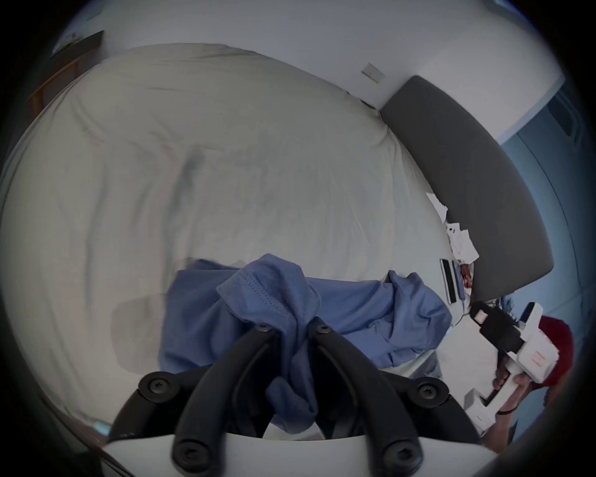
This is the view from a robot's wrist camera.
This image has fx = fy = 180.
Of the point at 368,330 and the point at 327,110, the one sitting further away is the point at 327,110.
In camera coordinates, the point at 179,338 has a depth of 10.4 centimeters.
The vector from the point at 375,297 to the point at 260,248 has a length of 15.1 centimeters.
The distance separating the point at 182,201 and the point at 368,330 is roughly 26.7 centimeters.
